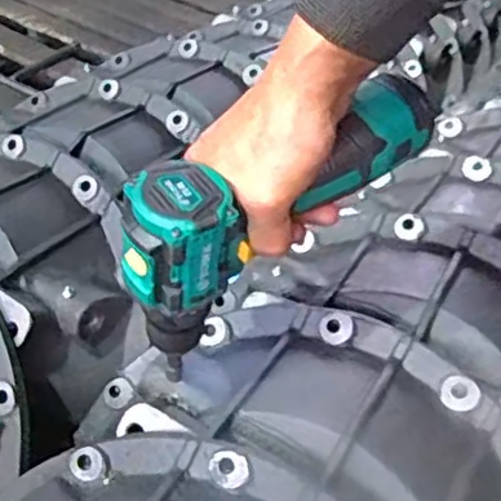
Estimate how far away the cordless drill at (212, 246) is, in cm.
46.5
